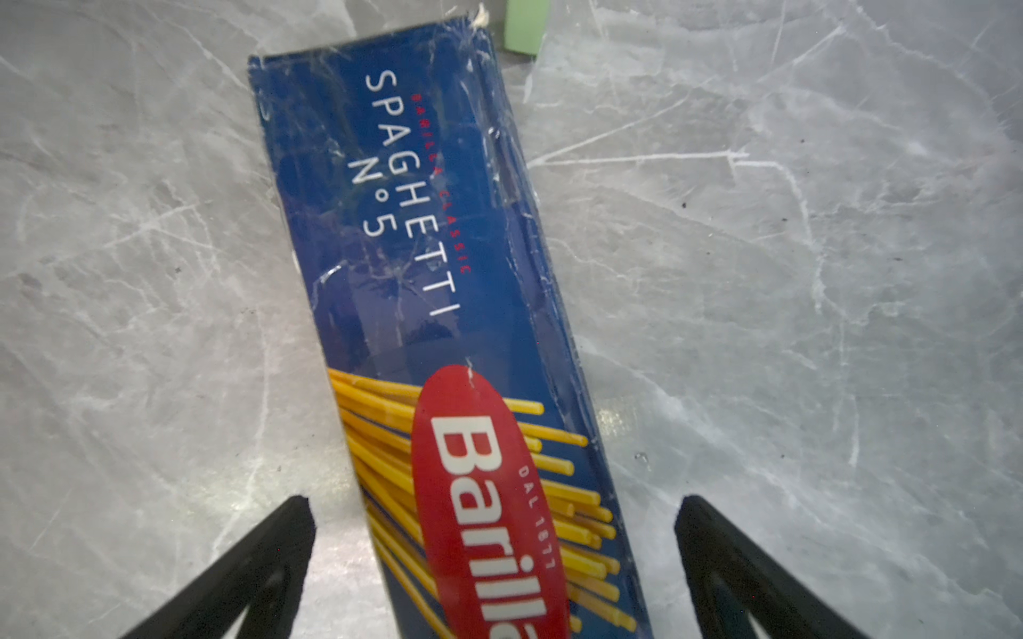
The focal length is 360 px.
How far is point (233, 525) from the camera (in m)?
0.123
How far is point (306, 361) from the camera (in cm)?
12.9
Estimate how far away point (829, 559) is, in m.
0.142
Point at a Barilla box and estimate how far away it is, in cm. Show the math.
Position in the image: (399, 167)
Edge pixels: (330, 379), (564, 316)
Span in the image = sqrt((564 - 330)^2 + (379 - 316)^2) = 242 px
True span ≈ 6.7 cm
Distance from the camera = focal length * true span / span in the image = 360 * 6.7 / 242 = 10.0 cm
